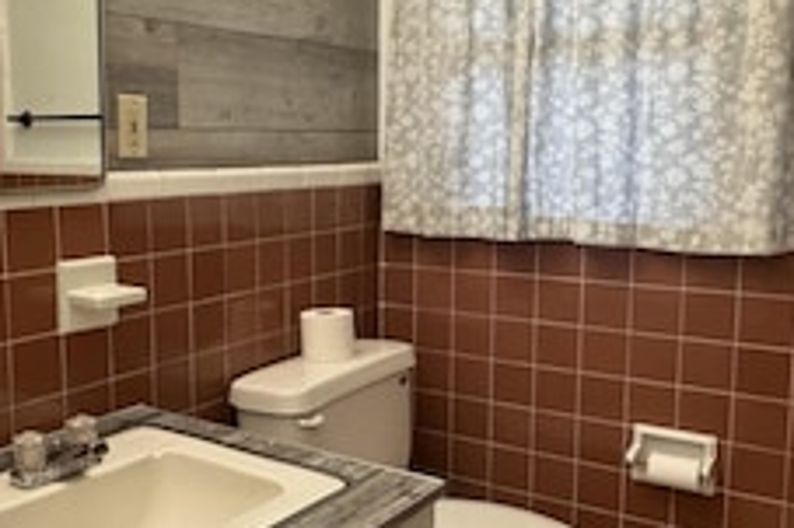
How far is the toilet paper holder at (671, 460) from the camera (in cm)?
197.0
